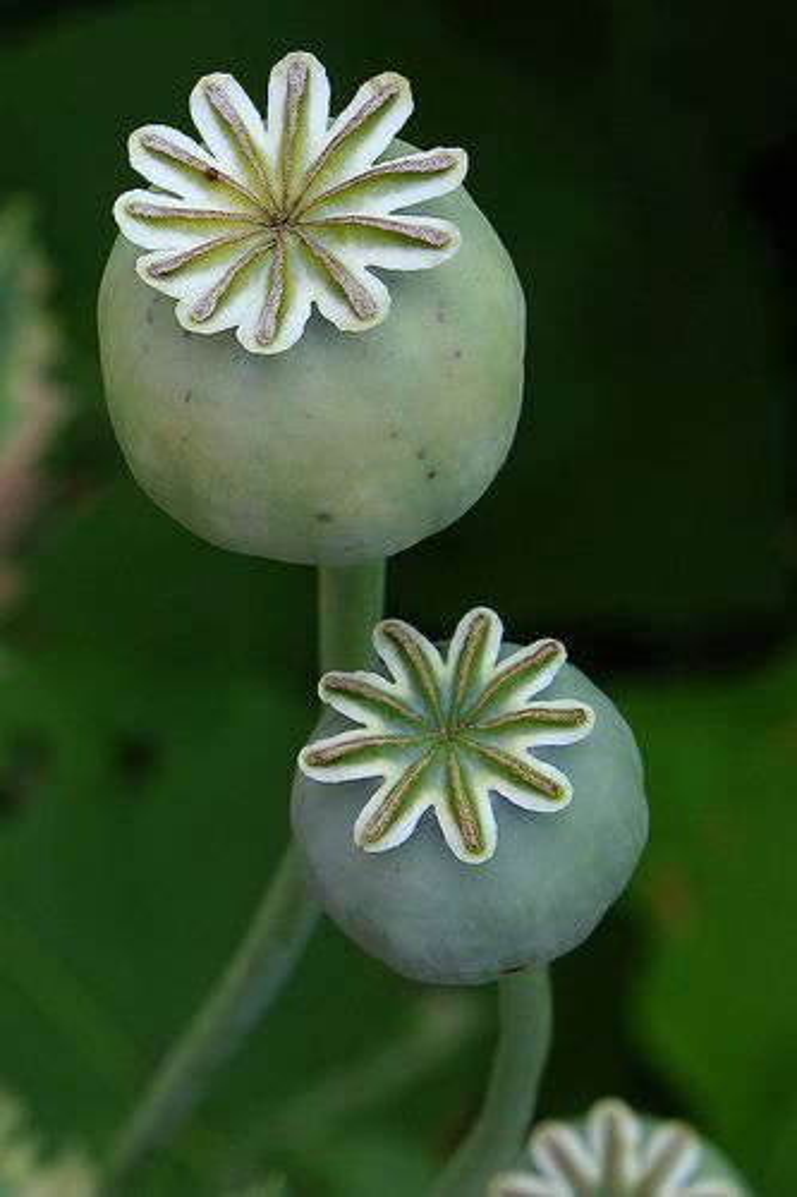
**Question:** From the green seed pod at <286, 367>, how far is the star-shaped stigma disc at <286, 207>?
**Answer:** 18 millimeters

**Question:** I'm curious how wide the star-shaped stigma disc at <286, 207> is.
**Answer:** 31 millimeters

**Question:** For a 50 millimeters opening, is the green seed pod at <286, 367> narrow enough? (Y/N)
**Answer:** Y

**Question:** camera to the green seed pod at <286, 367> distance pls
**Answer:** 281 millimeters

